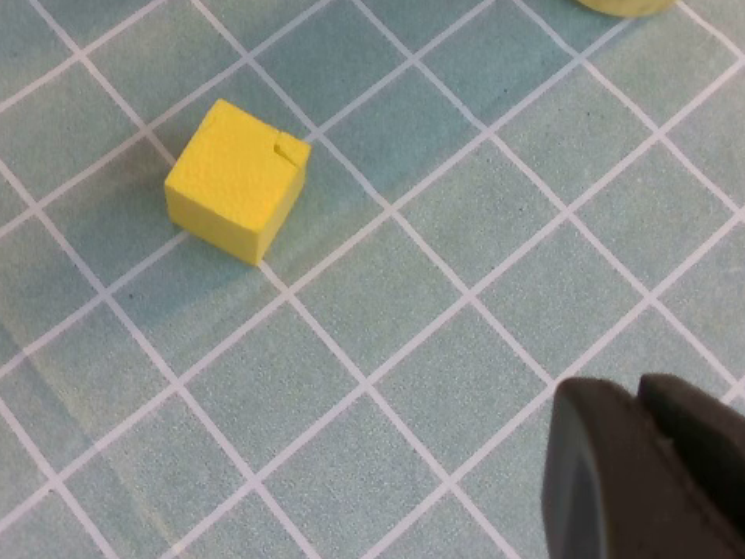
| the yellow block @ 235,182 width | 4.0 cm |
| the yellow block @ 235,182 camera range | 30.9 cm |
